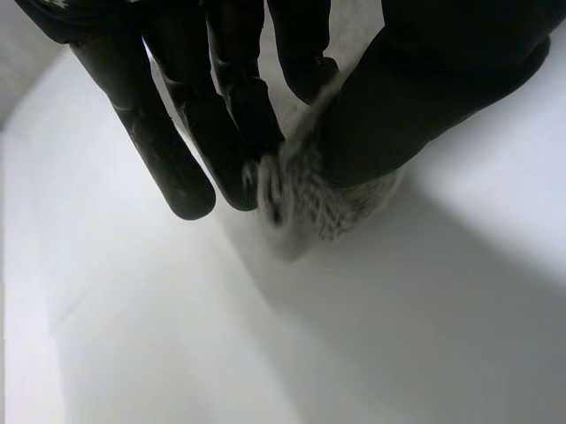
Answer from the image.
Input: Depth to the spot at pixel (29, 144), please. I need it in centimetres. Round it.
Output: About 50 centimeters.
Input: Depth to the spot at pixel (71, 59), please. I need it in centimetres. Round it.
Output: About 58 centimeters.
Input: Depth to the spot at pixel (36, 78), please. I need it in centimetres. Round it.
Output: About 62 centimeters.
